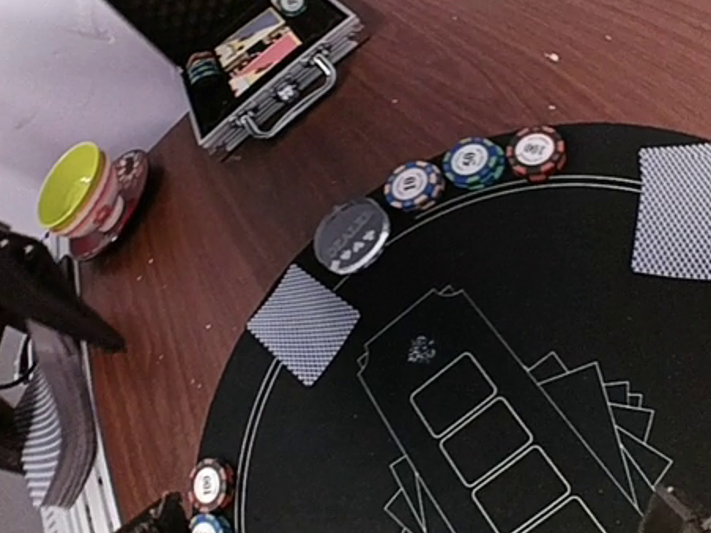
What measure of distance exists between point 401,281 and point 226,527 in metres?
0.211

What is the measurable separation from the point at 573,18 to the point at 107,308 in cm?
54.1

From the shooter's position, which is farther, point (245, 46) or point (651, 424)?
point (245, 46)

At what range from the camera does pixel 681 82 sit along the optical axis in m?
0.310

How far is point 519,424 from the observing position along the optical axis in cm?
27.4

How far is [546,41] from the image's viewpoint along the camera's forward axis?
393 mm

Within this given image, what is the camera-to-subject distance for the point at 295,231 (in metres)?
0.438

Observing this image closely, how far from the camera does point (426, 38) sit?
470 mm

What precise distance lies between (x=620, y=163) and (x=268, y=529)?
33.1 centimetres

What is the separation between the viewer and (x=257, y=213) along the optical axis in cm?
47.6

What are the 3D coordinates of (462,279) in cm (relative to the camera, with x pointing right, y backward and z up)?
(6.8, -33.4, -0.9)

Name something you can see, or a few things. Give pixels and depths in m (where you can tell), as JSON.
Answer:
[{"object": "open metal chip case", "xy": [224, 16], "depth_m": 0.642}, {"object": "clear dealer disc", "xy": [352, 234]}]

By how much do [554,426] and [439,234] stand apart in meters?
0.152

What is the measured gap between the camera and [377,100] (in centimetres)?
46.3

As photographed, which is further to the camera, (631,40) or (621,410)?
(631,40)

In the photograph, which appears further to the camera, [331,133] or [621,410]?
[331,133]

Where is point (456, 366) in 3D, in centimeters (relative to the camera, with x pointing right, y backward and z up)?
(5.9, -31.0, -6.0)

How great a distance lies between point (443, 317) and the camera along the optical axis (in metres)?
0.329
